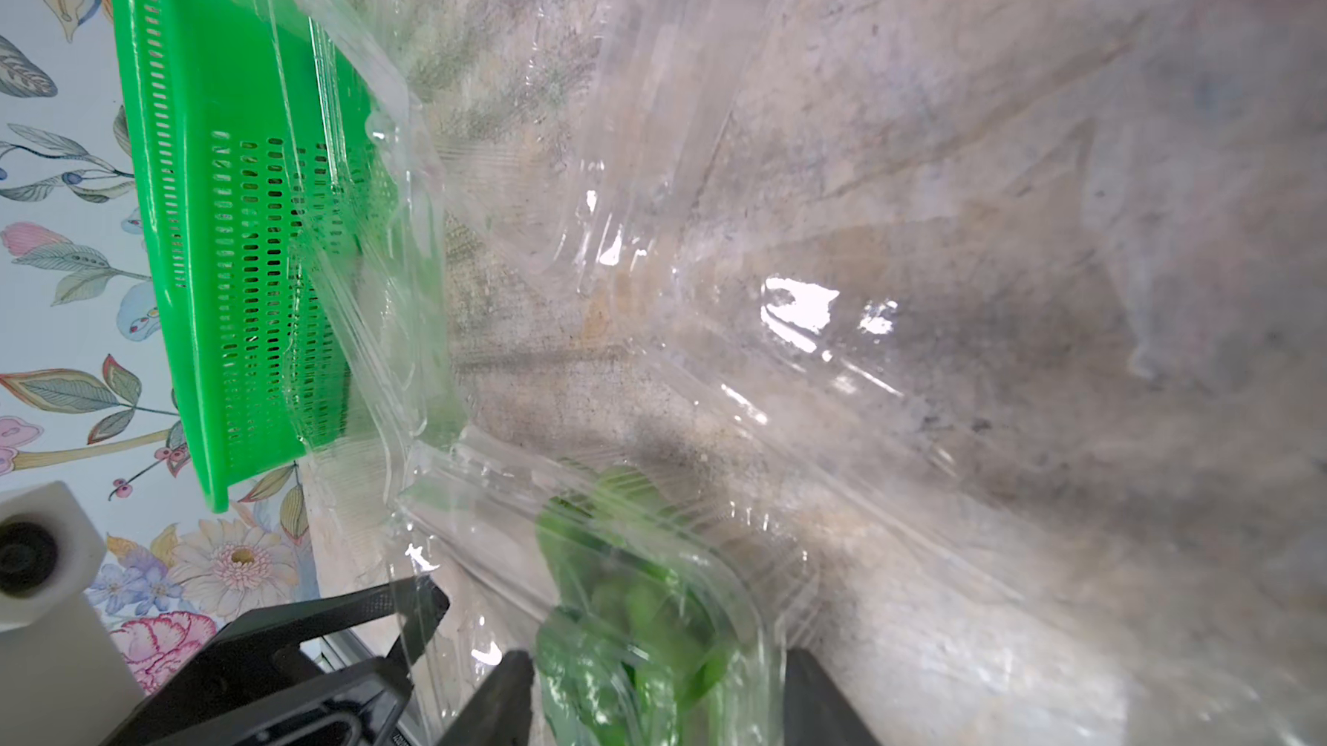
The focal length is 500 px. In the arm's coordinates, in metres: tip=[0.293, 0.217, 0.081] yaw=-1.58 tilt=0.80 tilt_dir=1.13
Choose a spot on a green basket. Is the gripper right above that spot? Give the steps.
Green basket: at (233, 169)
Spot straight below the gripper: (822, 559)
Error right in the picture ~ -0.309 m
Error up in the picture ~ 0.137 m
Picture right, in the arm's axes = (cos(yaw), sin(yaw)) = (cos(-1.58), sin(-1.58)) = (-0.009, -1.000)
Picture up, in the arm's axes = (-sin(yaw), cos(yaw)) = (1.000, -0.009)
Move = error right * picture right + error up * picture up = -0.309 * (-0.009, -1.000) + 0.137 * (1.000, -0.009) = (0.140, 0.308) m
Target = tip + move = (0.293, 0.217) + (0.140, 0.308) = (0.433, 0.525) m
Length of the move = sqrt(0.140**2 + 0.308**2) = 0.338 m
Lined up (within 0.02 m)? 0.338 >= 0.02, so no
